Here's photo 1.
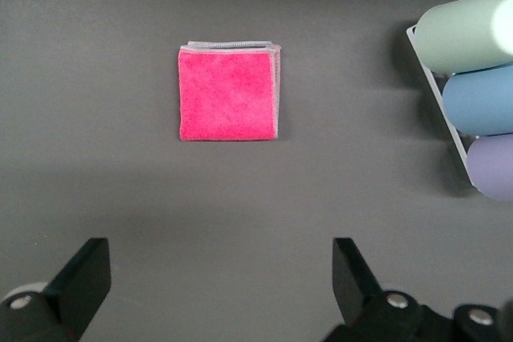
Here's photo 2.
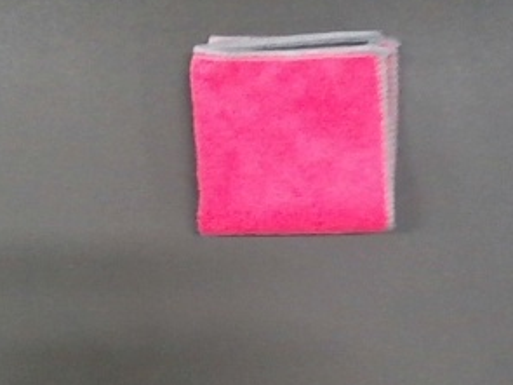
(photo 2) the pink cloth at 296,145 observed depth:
40.6 centimeters
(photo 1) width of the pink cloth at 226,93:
12.2 centimeters
